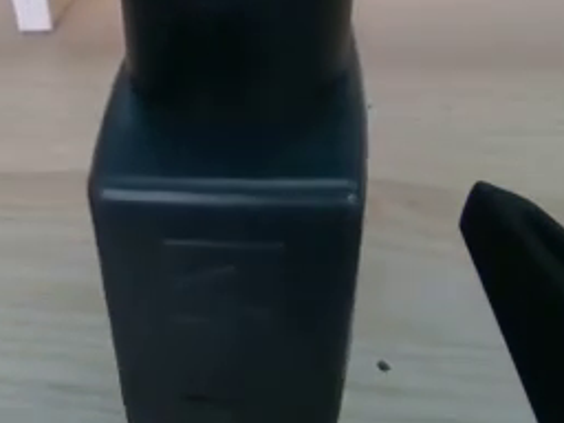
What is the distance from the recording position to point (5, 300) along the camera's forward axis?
0.199 m

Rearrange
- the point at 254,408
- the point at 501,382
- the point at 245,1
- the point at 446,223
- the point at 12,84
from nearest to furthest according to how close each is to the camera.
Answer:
1. the point at 245,1
2. the point at 254,408
3. the point at 501,382
4. the point at 446,223
5. the point at 12,84

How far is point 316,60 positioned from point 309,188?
0.055 ft

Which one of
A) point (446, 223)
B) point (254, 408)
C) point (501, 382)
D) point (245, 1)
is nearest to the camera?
point (245, 1)

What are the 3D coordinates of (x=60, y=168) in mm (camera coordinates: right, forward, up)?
(-80, 249, 16)

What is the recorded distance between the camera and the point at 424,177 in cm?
24.6

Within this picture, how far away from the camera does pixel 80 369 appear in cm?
18.2

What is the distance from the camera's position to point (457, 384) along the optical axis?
0.606ft

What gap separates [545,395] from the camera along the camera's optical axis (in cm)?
10.3

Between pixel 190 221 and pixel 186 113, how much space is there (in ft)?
0.048

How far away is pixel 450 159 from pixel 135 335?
177 millimetres

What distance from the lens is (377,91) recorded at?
0.286 meters

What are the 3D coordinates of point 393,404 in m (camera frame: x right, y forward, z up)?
(0.025, 0.179, -0.046)

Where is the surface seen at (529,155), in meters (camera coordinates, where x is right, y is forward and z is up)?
(0.078, 0.256, 0.018)

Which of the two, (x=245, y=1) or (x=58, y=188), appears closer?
(x=245, y=1)

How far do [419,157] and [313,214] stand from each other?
0.176 m

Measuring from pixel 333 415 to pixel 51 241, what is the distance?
13.8 cm

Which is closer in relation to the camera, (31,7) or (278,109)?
(278,109)

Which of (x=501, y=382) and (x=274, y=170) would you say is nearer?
(x=274, y=170)

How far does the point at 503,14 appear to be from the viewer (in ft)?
1.096

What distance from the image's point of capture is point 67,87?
29.5 centimetres

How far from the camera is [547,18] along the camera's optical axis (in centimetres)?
33.0

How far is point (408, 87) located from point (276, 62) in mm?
209
